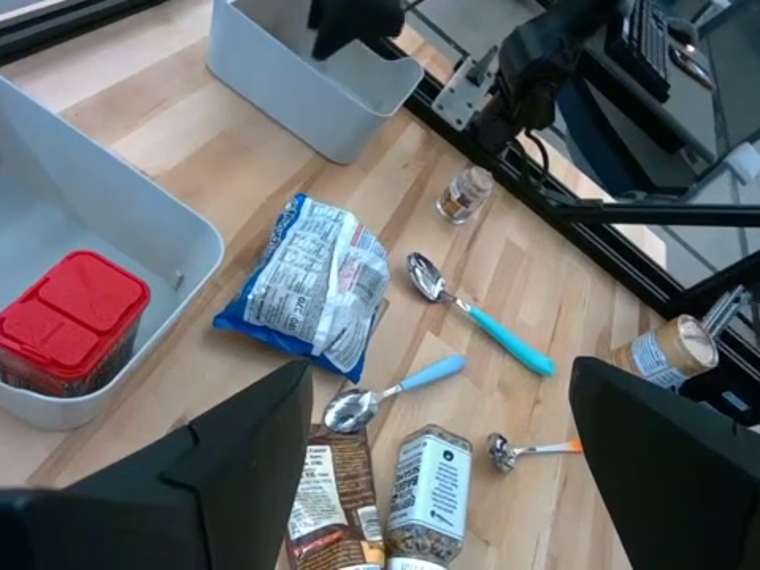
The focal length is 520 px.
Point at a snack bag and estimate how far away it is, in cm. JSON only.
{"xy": [308, 283], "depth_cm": 37.9}
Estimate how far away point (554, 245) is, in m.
0.672
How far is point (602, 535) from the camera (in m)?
0.470
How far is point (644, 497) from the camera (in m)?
0.081
